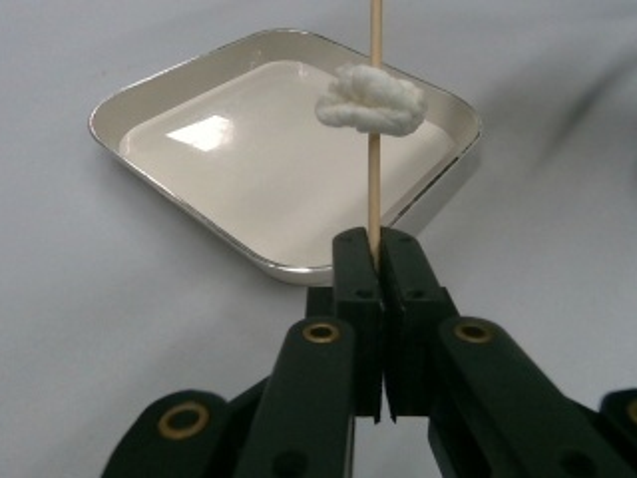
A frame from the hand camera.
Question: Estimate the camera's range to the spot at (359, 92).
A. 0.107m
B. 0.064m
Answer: A. 0.107m

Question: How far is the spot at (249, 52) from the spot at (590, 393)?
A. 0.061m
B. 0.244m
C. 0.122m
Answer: B. 0.244m

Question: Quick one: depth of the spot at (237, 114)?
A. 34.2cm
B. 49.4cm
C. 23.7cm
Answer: C. 23.7cm

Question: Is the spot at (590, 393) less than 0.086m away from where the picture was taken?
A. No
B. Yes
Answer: A. No

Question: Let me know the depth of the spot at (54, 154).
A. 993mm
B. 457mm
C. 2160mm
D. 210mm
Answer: D. 210mm

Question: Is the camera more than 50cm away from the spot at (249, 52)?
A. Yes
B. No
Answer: B. No

